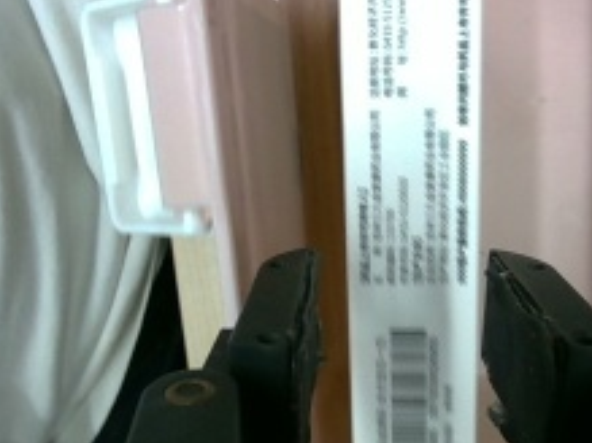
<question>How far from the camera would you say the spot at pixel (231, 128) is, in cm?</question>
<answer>10.2</answer>
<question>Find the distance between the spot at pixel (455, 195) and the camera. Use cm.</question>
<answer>12.1</answer>
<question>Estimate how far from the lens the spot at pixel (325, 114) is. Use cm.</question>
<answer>21.7</answer>
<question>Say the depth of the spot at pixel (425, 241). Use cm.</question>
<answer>12.4</answer>
